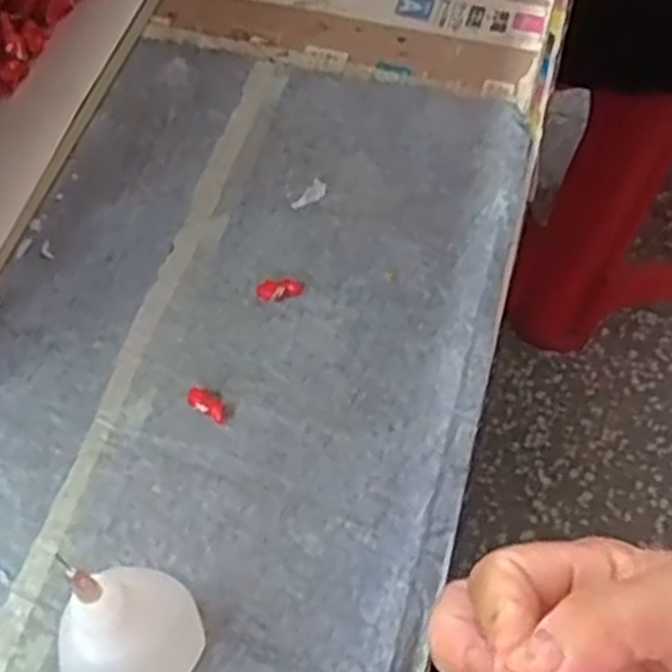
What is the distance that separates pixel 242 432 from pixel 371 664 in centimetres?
9.8

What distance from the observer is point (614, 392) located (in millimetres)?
1166

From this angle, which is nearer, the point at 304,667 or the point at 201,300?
the point at 304,667

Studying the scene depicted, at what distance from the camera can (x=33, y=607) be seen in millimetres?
313

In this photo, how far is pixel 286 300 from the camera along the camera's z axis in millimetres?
380

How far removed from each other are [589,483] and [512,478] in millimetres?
93

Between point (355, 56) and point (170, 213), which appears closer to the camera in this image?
point (170, 213)

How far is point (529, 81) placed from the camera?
17.83 inches

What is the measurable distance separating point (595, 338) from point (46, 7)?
0.913 meters

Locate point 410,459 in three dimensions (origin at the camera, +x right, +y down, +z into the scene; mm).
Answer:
(29, 48, 346)

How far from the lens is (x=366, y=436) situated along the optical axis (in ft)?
1.150

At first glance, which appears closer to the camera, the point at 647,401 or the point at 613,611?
the point at 613,611

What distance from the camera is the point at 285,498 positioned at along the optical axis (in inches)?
13.28

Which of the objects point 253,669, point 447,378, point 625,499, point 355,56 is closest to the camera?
point 253,669

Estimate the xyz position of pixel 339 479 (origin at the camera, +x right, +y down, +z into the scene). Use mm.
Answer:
(1, 55, 341)

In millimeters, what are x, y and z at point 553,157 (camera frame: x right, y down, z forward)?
(345, -284, 1400)

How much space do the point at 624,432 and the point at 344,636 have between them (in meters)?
0.902

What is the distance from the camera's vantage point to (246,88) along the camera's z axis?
0.444m

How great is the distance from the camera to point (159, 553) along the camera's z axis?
0.324 meters

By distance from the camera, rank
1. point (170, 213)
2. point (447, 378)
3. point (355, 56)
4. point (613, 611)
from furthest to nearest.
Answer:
point (355, 56) → point (170, 213) → point (447, 378) → point (613, 611)

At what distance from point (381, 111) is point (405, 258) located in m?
0.093

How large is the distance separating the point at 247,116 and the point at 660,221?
3.317 feet

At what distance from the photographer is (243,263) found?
1.283ft
